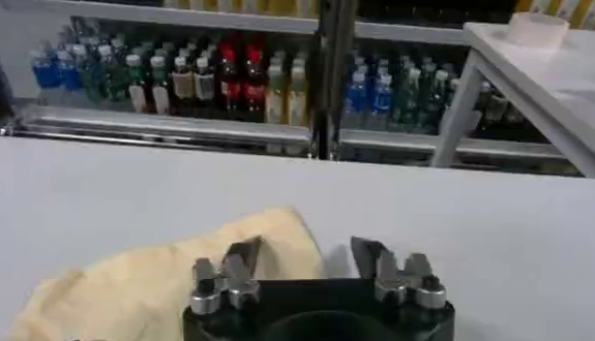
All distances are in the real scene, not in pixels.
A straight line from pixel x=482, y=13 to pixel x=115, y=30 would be 1047 millimetres long.
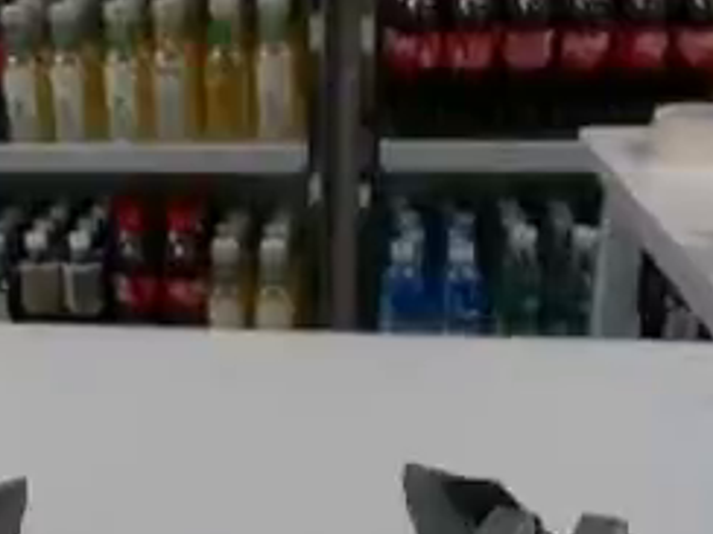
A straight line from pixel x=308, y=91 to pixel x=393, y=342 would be 784 millimetres long.
